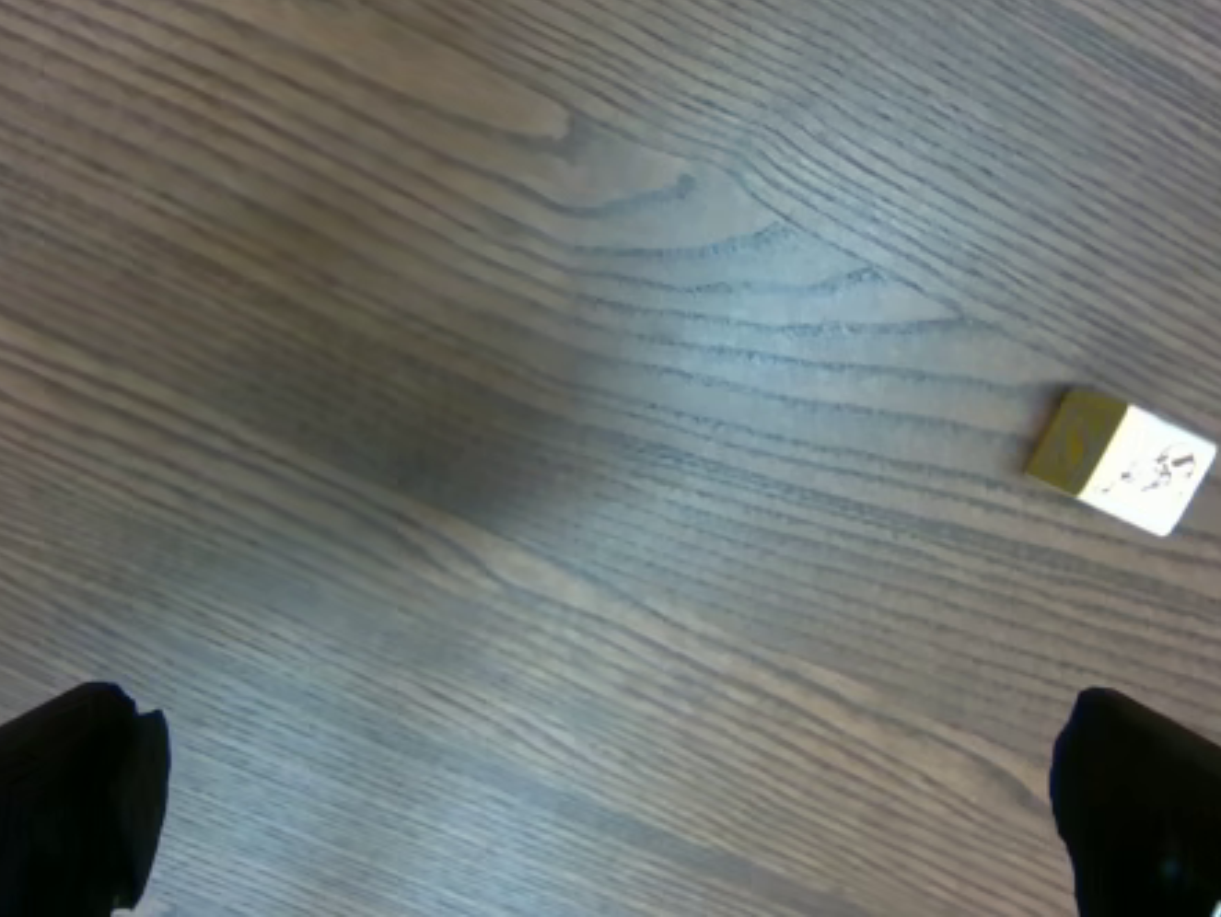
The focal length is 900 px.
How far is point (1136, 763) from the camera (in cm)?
7.8
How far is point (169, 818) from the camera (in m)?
0.287
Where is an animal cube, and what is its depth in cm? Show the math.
Position in the image: (1117, 457)
Opposite edges: (1098, 508), (1146, 411)
Size in the image = √((1146 − 1098)² + (508 − 411)²) = 108 px
True size ≈ 3.0 cm
Distance from the camera = focal length × true size ÷ size in the image = 900 × 3.0 ÷ 108 = 25.0 cm
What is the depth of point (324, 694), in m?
0.282
